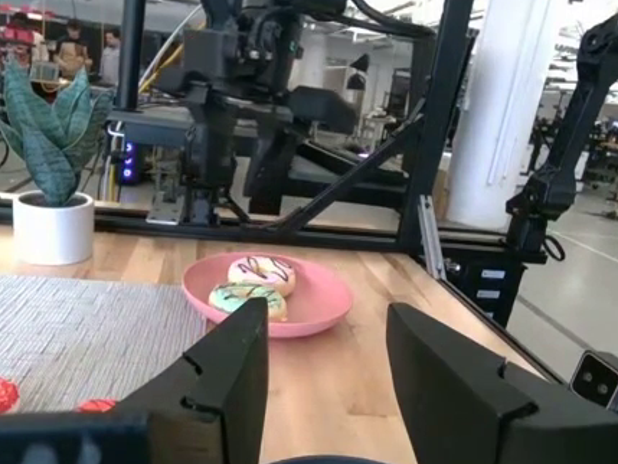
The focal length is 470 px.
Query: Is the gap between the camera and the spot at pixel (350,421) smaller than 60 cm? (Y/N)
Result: Y
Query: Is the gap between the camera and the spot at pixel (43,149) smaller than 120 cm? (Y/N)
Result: Y
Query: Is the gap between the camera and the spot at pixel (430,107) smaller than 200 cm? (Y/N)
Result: Y
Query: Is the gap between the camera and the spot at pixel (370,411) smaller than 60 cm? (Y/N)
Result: Y
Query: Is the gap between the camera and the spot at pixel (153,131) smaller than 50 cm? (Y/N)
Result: N
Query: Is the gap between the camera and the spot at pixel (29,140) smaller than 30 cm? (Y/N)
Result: N
